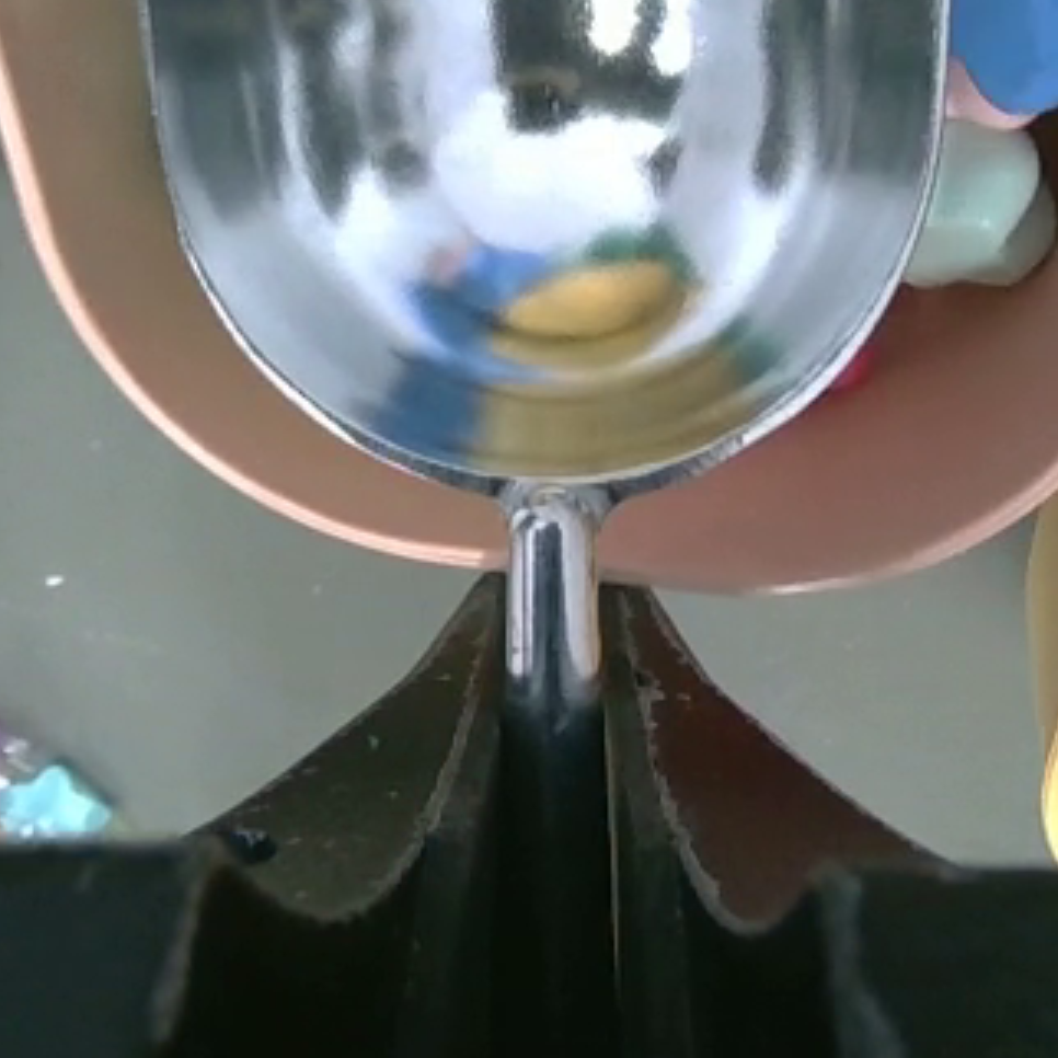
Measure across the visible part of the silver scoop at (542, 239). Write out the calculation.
True size ≈ 5.5 cm
Endpoints: (216, 306), (934, 159)
Size in the image = √((934 - 216)² + (306 - 159)²) = 733 px
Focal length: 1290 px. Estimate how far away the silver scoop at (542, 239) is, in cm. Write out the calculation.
Distance = focal length · true size / size in the image = 1290 · 5.5 / 733 = 9.7 cm
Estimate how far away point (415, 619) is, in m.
0.21
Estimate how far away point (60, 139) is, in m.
0.12
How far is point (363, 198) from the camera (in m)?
0.10
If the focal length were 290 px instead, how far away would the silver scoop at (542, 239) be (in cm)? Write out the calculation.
Distance = focal length · true size / size in the image = 290 · 5.5 / 733 = 2.2 cm
